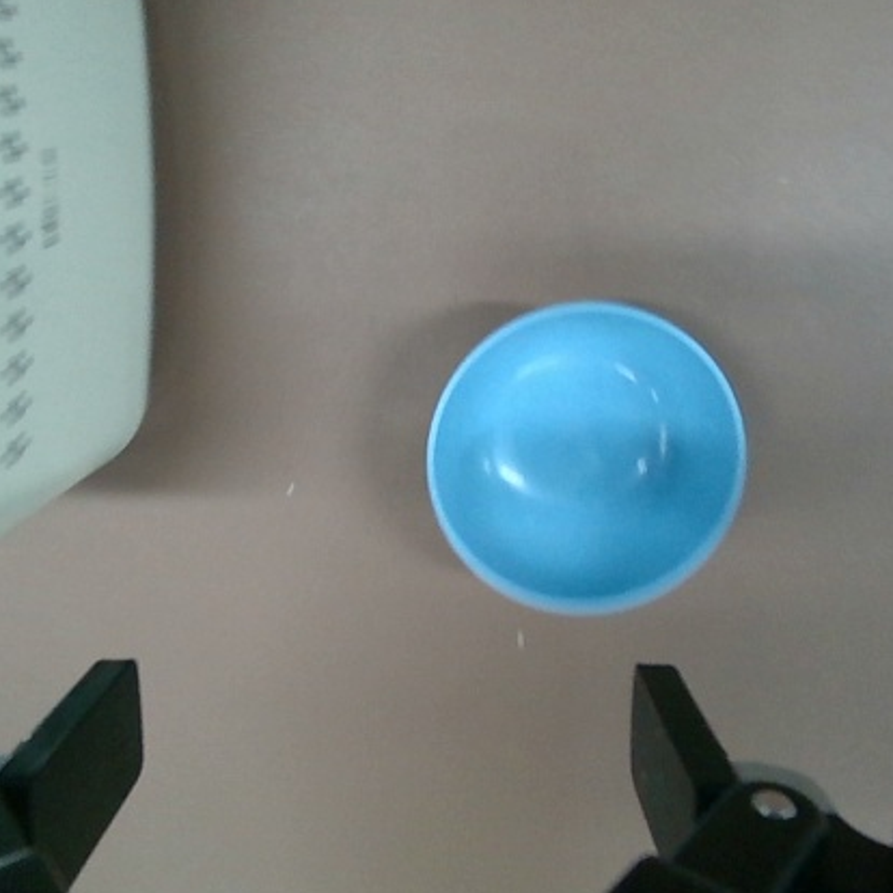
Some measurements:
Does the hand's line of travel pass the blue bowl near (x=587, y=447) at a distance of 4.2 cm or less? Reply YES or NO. NO
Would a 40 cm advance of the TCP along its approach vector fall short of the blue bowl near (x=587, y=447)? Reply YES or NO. NO
